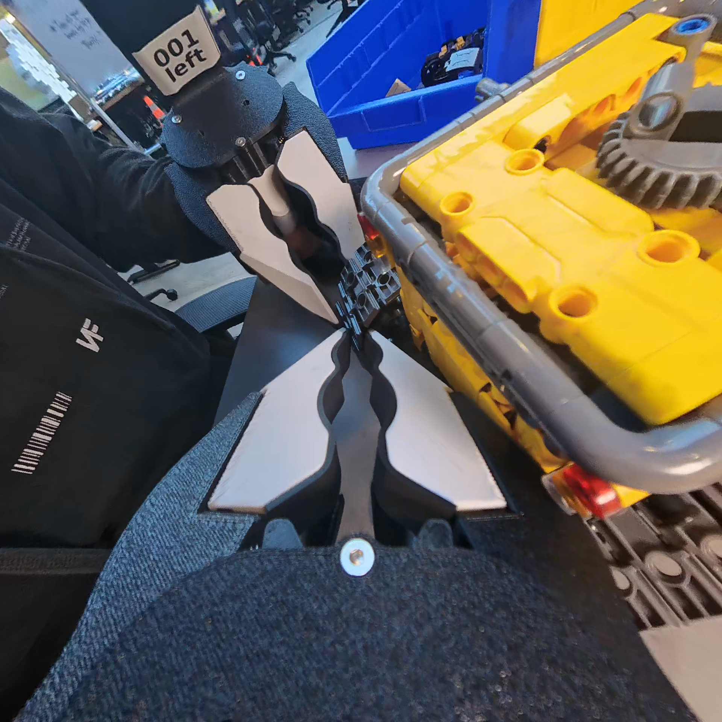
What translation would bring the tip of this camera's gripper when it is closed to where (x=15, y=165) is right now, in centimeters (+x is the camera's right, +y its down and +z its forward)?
(-29.1, -15.0, 10.2)

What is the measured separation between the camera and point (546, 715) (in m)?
0.037

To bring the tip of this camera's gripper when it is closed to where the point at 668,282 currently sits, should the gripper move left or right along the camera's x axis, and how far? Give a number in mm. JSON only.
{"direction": "right", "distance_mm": 49}

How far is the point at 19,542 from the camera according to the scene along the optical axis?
0.160 meters

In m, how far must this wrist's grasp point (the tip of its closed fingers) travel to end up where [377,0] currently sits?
0.485

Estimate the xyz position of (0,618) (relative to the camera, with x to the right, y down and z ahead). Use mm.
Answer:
(-186, 132, 156)

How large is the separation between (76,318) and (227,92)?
179 millimetres

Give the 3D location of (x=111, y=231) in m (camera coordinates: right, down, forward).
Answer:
(-0.259, -0.135, 0.315)

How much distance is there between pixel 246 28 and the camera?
11.449 feet

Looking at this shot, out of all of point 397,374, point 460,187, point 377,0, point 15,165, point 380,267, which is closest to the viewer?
point 460,187

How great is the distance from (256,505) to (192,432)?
220 mm

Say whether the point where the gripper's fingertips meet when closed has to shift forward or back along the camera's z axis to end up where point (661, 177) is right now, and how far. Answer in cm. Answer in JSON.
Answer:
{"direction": "back", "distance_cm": 9.6}

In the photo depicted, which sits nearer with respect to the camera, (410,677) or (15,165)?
(410,677)

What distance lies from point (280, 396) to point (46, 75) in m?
4.914

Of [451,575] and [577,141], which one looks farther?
[577,141]

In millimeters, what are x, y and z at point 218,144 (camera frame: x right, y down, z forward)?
(-78, -117, 165)

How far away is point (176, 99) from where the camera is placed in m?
0.170

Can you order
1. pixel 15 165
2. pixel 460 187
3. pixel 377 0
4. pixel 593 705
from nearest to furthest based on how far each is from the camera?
pixel 593 705 → pixel 460 187 → pixel 15 165 → pixel 377 0

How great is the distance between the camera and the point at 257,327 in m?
0.296

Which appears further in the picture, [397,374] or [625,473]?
[397,374]

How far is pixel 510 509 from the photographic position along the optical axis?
0.063 meters

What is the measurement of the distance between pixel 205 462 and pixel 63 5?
368.5 cm

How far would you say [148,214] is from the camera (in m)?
0.302

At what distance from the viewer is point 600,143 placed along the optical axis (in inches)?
2.90

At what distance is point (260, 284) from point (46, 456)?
22.4 cm

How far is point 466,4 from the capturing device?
1.379 ft

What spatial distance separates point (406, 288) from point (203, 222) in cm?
12.8
